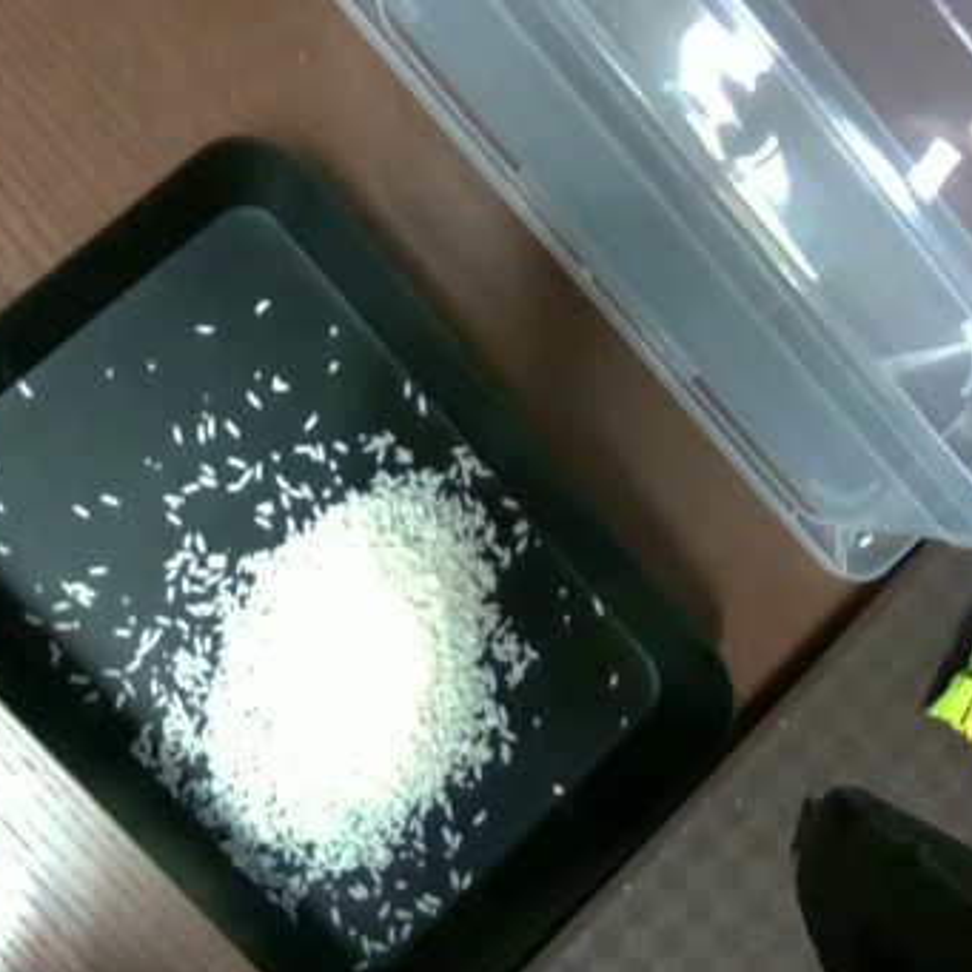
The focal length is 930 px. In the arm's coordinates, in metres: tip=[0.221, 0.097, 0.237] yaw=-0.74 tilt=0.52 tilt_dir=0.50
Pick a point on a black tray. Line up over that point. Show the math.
Black tray: at (29, 428)
Where the gripper would land: (250, 628)
Gap right in the image: about -0.078 m
Gap up in the image: about 0.071 m
Image right, in the arm's axes = (cos(yaw), sin(yaw)) = (cos(-0.74), sin(-0.74)) = (0.738, -0.674)
Image up, in the arm's axes = (-sin(yaw), cos(yaw)) = (0.674, 0.738)
Move = gap right * image right + gap up * image up = -0.078 * (0.738, -0.674) + 0.071 * (0.674, 0.738) = (-0.010, 0.105) m
New position = tip + move = (0.221, 0.097) + (-0.010, 0.105) = (0.211, 0.202) m
Length of the move = sqrt((-0.010)^2 + 0.105^2) = 0.105 m
Lined up already (within 0.02 m)? 0.105 >= 0.02, so no
